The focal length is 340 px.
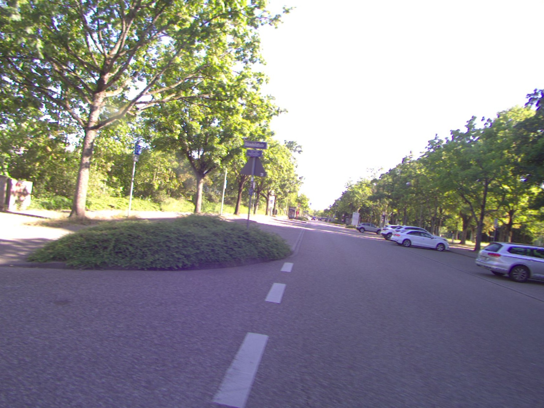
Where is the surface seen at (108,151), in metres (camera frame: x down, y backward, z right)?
(-2.70, -17.62, -8.69)

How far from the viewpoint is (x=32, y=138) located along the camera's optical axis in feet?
39.5

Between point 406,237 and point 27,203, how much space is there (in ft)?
82.4

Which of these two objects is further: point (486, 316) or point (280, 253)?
point (280, 253)

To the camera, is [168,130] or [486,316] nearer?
[486,316]

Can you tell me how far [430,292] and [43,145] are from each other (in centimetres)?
1360

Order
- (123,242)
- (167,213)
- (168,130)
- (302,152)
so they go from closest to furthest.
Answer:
1. (123,242)
2. (168,130)
3. (167,213)
4. (302,152)

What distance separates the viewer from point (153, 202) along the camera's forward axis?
2338 cm

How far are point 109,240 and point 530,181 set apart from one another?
29610 millimetres

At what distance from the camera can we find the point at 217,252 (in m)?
8.02

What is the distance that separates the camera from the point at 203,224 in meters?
9.48

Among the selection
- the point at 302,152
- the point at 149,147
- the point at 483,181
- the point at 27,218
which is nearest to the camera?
the point at 27,218

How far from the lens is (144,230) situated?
753 cm

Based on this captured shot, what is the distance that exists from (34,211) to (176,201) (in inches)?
622

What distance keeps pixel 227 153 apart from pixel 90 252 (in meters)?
16.3

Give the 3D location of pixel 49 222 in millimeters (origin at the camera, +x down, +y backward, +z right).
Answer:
(537, -9698, -6597)

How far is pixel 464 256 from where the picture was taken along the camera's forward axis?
991 inches

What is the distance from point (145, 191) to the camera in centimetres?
2241

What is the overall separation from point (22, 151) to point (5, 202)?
4405mm

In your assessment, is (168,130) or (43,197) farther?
(168,130)

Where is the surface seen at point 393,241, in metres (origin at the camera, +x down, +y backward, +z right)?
(3.03, -28.34, 10.14)

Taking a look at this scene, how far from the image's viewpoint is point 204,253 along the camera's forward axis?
780 centimetres

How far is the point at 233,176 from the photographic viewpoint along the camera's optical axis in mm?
38270
